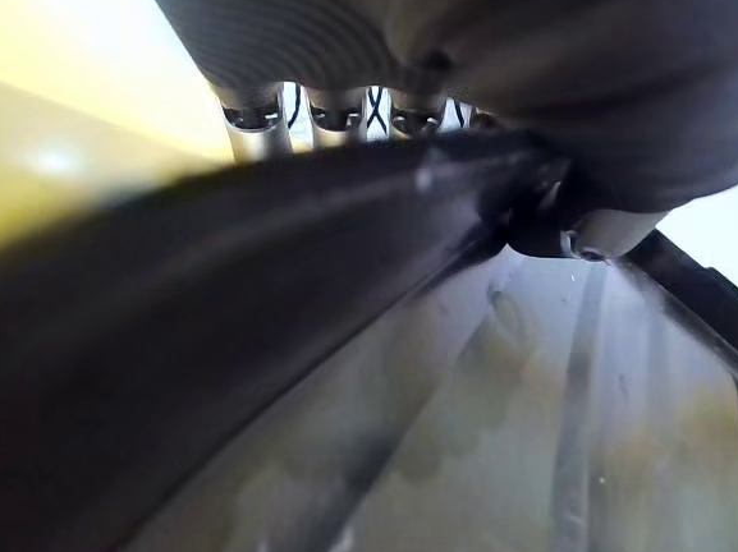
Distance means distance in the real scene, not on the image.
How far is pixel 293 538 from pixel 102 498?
4.9 cm

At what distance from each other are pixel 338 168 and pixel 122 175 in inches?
3.83

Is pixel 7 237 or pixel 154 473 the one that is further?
pixel 7 237

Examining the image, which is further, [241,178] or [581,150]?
[241,178]

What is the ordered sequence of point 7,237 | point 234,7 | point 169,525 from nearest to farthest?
1. point 234,7
2. point 169,525
3. point 7,237

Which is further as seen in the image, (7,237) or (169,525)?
(7,237)

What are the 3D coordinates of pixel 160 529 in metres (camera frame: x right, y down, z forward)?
(-0.044, 0.054, 0.084)

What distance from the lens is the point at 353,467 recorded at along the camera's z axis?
11.6 centimetres

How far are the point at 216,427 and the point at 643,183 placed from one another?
0.318 feet

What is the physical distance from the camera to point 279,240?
89mm

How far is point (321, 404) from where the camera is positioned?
0.117 m

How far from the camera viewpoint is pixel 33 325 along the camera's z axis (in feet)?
0.254

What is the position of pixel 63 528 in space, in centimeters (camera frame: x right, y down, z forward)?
(-5.2, 4.3, 6.7)

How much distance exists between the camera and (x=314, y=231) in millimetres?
91

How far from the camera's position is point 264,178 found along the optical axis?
9.1 cm

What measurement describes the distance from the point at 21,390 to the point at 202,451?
0.034 m

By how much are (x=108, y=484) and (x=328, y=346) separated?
5.0 cm

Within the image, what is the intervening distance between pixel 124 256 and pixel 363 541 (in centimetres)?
9.5

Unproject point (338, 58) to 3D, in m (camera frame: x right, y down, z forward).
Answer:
(-0.005, -0.037, 0.070)

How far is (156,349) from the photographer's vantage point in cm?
8.1

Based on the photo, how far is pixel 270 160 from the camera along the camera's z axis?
9.5cm

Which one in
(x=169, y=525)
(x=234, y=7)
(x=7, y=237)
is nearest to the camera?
(x=234, y=7)

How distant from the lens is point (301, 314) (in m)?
0.093
